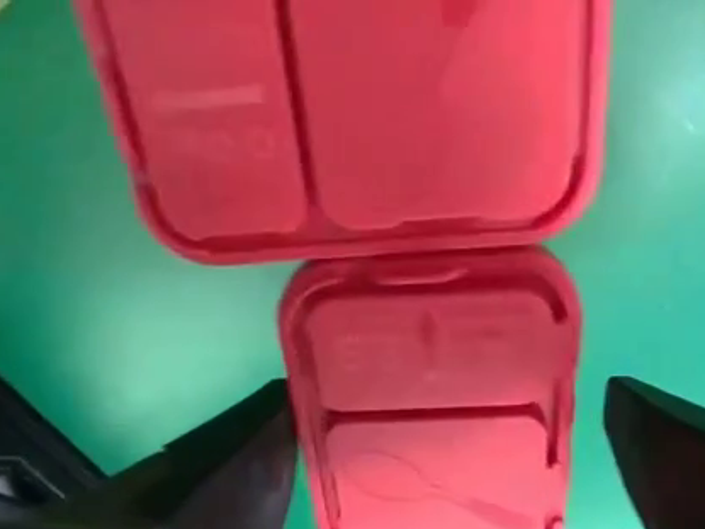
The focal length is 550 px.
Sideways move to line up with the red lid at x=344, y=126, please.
Left: 0.018 m.
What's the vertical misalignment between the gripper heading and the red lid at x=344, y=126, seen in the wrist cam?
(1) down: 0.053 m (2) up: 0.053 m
2
